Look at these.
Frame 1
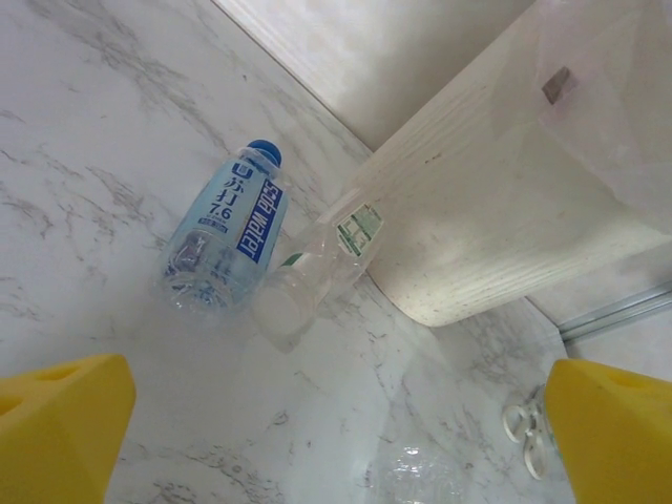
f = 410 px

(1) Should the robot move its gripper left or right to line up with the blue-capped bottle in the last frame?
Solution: left
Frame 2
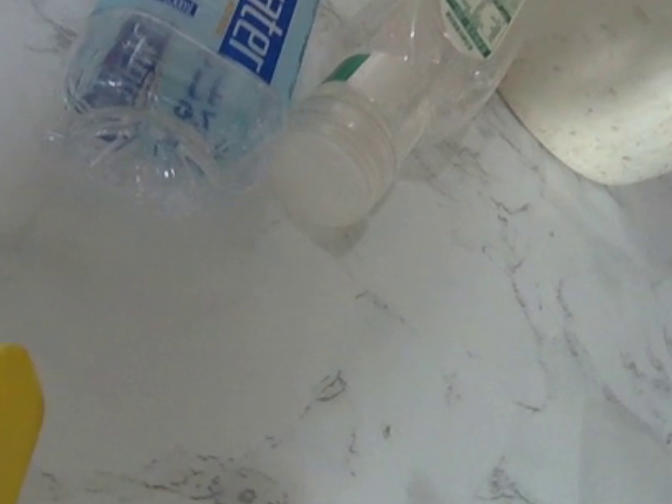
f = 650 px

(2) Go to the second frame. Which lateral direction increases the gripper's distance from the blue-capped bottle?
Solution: right
